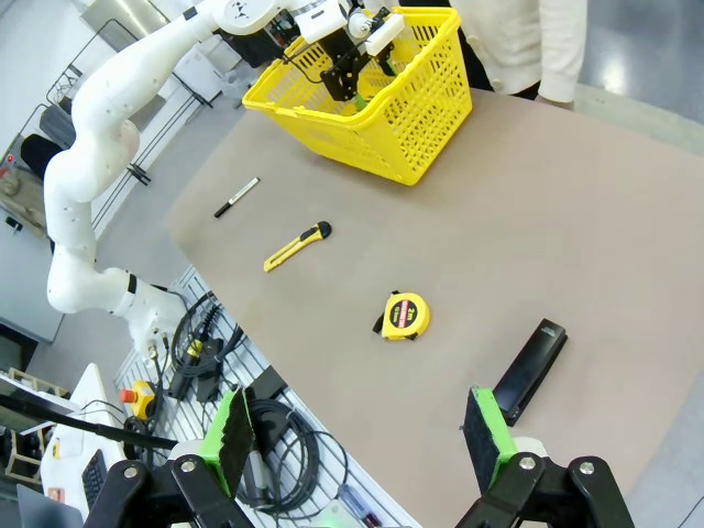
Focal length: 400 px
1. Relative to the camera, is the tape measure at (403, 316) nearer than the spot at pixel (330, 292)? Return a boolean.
true
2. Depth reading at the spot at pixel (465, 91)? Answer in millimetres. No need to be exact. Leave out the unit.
580
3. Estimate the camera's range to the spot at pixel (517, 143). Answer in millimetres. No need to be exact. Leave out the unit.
551
